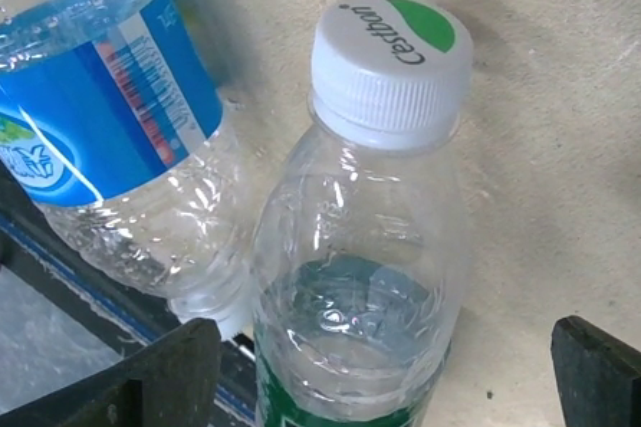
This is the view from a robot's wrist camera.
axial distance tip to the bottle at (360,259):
1.7 cm
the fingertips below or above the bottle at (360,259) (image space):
below
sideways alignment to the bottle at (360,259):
left: 0.6 cm
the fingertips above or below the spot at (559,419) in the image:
above
